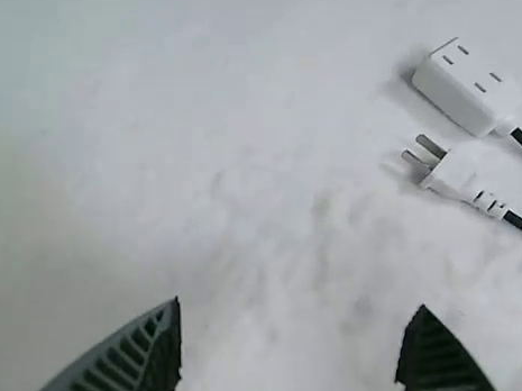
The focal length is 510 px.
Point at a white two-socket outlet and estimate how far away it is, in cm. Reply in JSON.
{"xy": [481, 98], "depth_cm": 24.6}
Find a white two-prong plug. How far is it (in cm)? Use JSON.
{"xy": [450, 169], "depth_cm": 23.4}
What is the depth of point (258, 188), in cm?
24.4
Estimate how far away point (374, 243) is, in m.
0.229
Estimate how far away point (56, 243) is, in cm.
23.1
